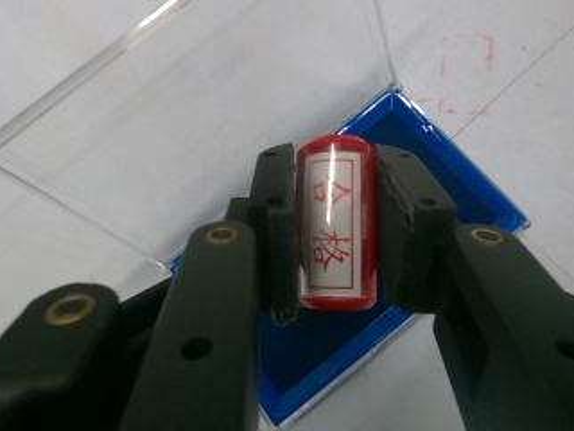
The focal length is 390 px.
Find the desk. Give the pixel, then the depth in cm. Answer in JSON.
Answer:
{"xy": [573, 115], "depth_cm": 17.3}

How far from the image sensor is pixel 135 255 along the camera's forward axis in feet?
0.65

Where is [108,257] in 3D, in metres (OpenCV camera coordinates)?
(-0.091, 0.021, 0.201)

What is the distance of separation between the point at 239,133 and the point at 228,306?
5.97 inches

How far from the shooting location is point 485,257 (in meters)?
0.07

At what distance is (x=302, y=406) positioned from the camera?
0.16 metres

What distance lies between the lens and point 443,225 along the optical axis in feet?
0.27

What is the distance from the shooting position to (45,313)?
0.204ft

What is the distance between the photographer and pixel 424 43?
0.638ft

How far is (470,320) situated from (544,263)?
0.12 meters

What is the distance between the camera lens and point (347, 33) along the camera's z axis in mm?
204

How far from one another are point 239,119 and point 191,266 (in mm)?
145

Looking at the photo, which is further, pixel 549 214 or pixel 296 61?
pixel 296 61

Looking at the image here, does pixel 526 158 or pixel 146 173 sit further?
pixel 146 173

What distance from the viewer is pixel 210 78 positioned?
0.696ft

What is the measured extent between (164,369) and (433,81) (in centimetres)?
18.6

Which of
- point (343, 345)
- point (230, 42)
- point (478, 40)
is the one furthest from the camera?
point (230, 42)

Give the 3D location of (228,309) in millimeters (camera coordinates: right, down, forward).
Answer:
(-9, 15, 62)
